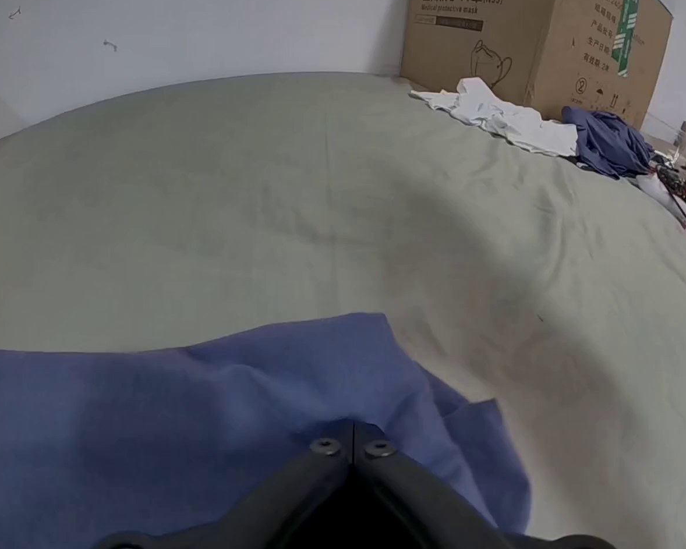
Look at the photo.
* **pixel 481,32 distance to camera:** 59 centimetres.
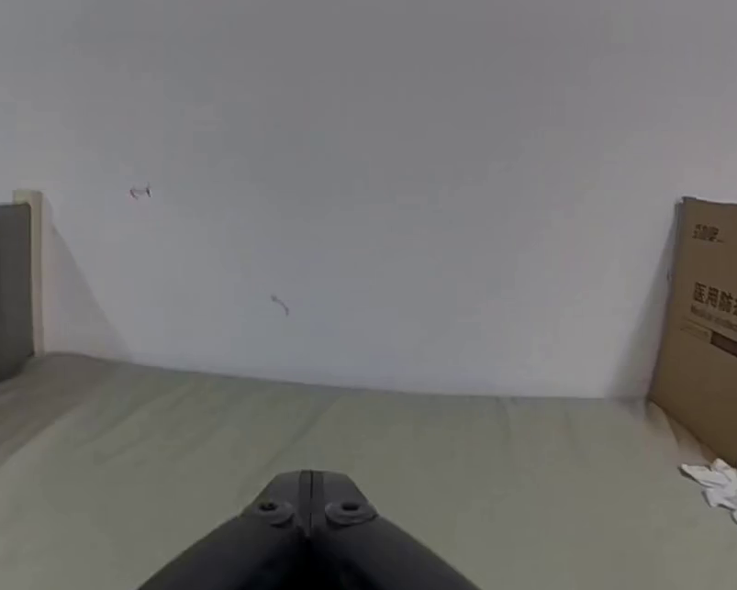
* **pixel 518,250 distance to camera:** 112 centimetres.
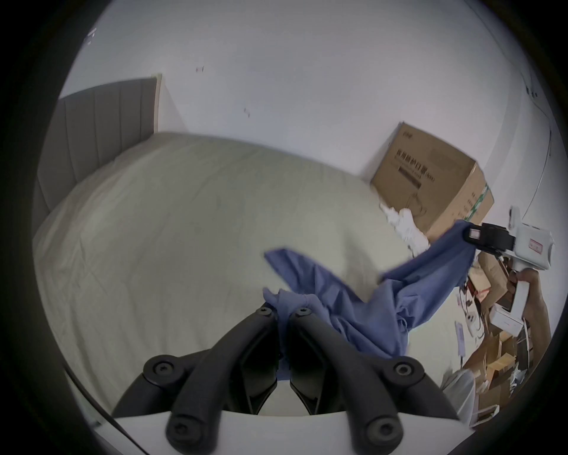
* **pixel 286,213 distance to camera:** 48 centimetres.
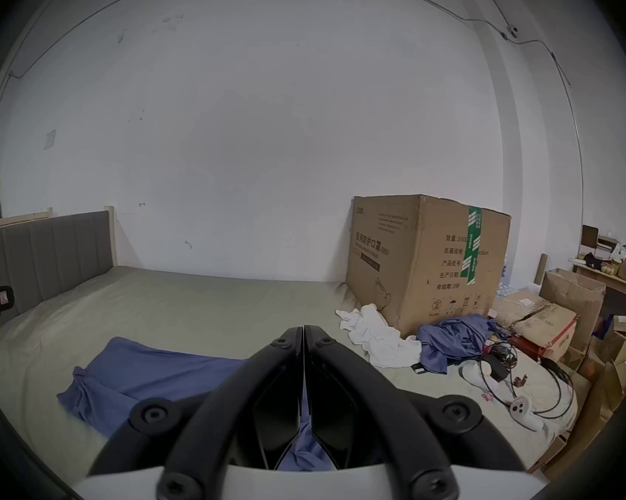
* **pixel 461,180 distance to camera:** 121 centimetres.
